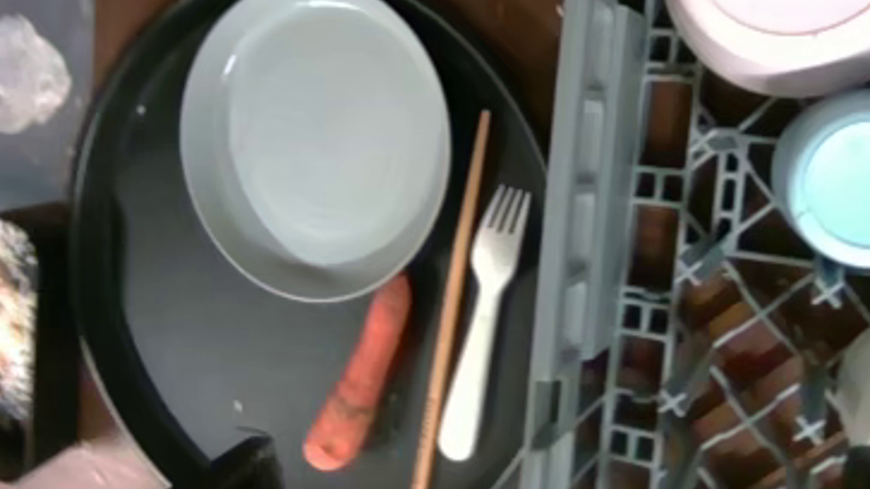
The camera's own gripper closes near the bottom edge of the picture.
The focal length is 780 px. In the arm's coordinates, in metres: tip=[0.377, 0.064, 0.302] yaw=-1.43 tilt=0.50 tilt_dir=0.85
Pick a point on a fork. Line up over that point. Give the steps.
Fork: pixel (499, 236)
Where the gripper would land: (757, 238)
Error right in the picture ≈ -0.135 m
Error up in the picture ≈ -0.005 m
Picture right, in the arm's axes = (cos(yaw), sin(yaw)) = (cos(-1.43), sin(-1.43)) = (0.140, -0.990)
Picture up, in the arm's axes = (-sin(yaw), cos(yaw)) = (0.990, 0.140)
Move = error right · picture right + error up · picture up = -0.135 · (0.140, -0.990) + (-0.005) · (0.990, 0.140) = (-0.024, 0.133) m
Target = tip + move = (0.377, 0.064) + (-0.024, 0.133) = (0.353, 0.197) m
Length of the move = √((-0.024)² + 0.133²) = 0.135 m
Lined up before the move (within 0.02 m)? 0.135 ≥ 0.02, so no
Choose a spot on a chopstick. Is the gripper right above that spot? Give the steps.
Chopstick: pixel (485, 125)
Where the gripper would land: (757, 238)
Error right in the picture ≈ -0.146 m
Error up in the picture ≈ 0.055 m
Picture right, in the arm's axes = (cos(yaw), sin(yaw)) = (cos(-1.43), sin(-1.43)) = (0.140, -0.990)
Picture up, in the arm's axes = (-sin(yaw), cos(yaw)) = (0.990, 0.140)
Move = error right · picture right + error up · picture up = -0.146 · (0.140, -0.990) + 0.055 · (0.990, 0.140) = (0.034, 0.152) m
Target = tip + move = (0.377, 0.064) + (0.034, 0.152) = (0.411, 0.216) m
Length of the move = √(0.034² + 0.152²) = 0.156 m
Lined up (within 0.02 m)? 0.156 ≥ 0.02, so no
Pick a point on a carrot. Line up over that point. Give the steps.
Carrot: pixel (334, 439)
Where the gripper would land: (757, 238)
Error right in the picture ≈ -0.232 m
Error up in the picture ≈ -0.126 m
Picture right, in the arm's axes = (cos(yaw), sin(yaw)) = (cos(-1.43), sin(-1.43)) = (0.140, -0.990)
Picture up, in the arm's axes = (-sin(yaw), cos(yaw)) = (0.990, 0.140)
Move = error right · picture right + error up · picture up = -0.232 · (0.140, -0.990) + (-0.126) · (0.990, 0.140) = (-0.157, 0.212) m
Target = tip + move = (0.377, 0.064) + (-0.157, 0.212) = (0.220, 0.276) m
Length of the move = √((-0.157)² + 0.212²) = 0.264 m
Lined up before the move (within 0.02 m)? 0.264 ≥ 0.02, so no
